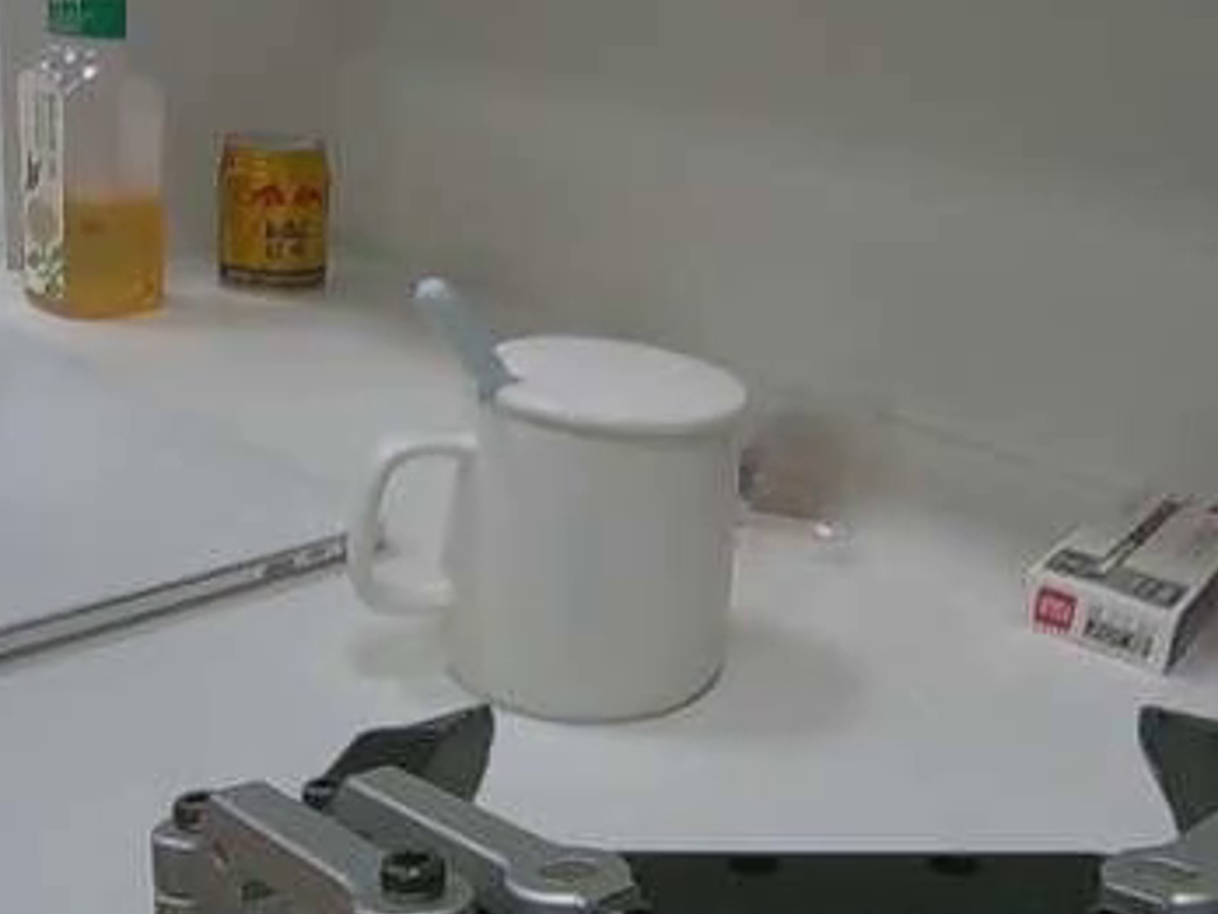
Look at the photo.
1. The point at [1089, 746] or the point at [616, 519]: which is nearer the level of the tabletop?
the point at [1089, 746]
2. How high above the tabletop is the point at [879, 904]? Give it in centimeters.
13.4 cm
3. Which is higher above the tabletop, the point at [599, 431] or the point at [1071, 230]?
the point at [1071, 230]
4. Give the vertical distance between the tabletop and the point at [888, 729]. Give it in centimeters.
0.0 cm
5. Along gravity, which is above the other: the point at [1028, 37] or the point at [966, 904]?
the point at [1028, 37]
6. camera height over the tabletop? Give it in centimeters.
21.5 cm
